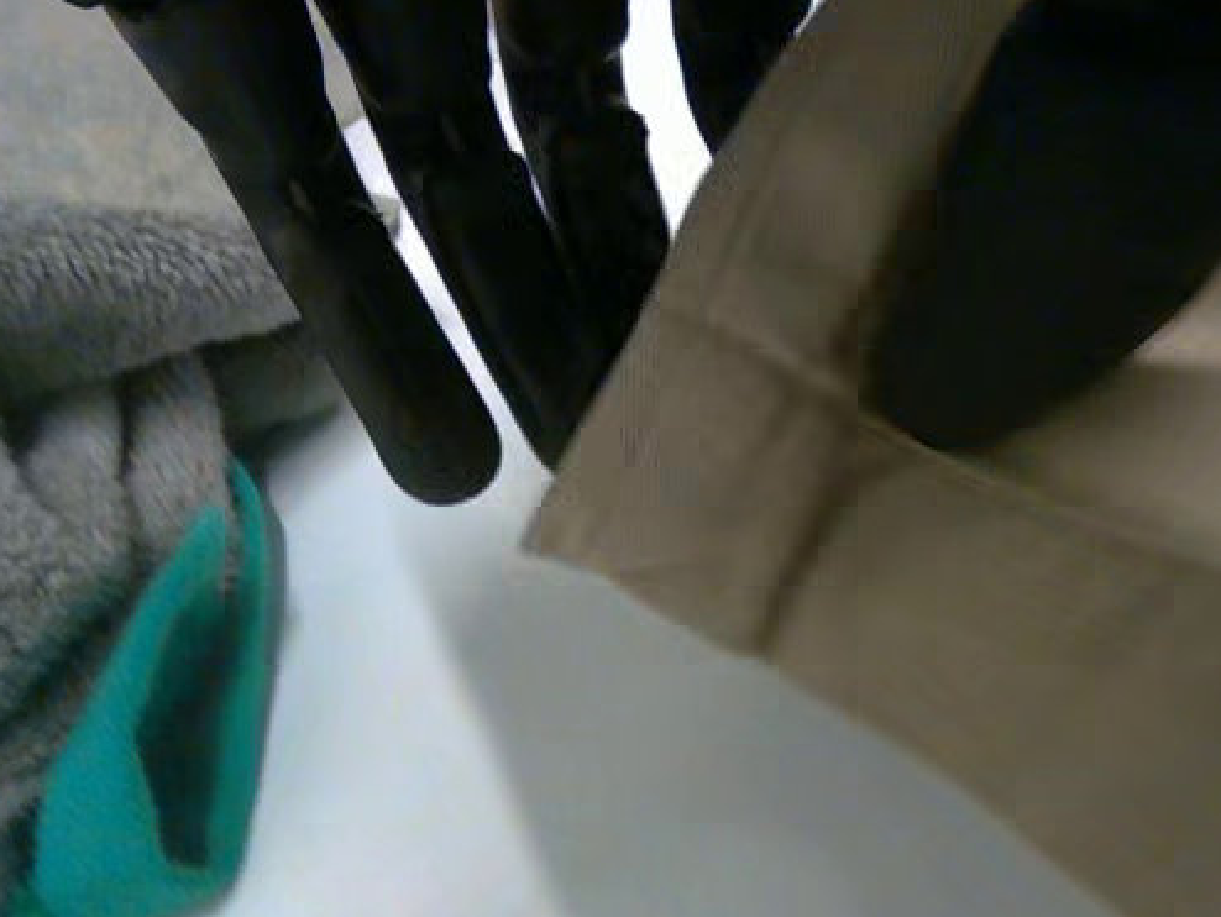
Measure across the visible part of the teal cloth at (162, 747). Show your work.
Real size ≈ 3.0 cm
Edges: (79, 722), (258, 777)
Size in pixels = sqrt((258 - 79)^2 + (777 - 722)^2) = 187 px
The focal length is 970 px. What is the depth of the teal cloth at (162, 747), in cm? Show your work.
Depth = focal length * real size / size in pixels = 970 * 3.0 / 187 = 15.6 cm
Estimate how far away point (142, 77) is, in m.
0.52
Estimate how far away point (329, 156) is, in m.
0.12
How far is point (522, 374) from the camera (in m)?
0.13
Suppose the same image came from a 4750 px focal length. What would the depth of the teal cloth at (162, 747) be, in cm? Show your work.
Depth = focal length * real size / size in pixels = 4750 * 3.0 / 187 = 76.2 cm
